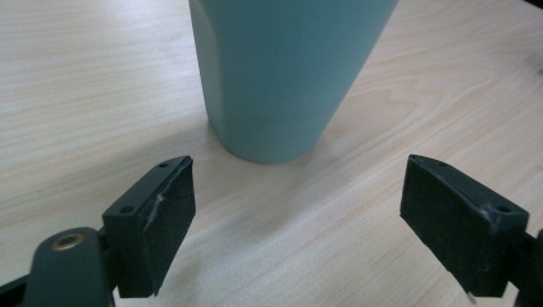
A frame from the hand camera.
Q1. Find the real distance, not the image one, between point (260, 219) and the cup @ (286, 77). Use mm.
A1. 71 mm

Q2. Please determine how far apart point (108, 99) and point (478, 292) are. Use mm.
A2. 194 mm

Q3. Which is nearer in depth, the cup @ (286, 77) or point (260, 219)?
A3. the cup @ (286, 77)

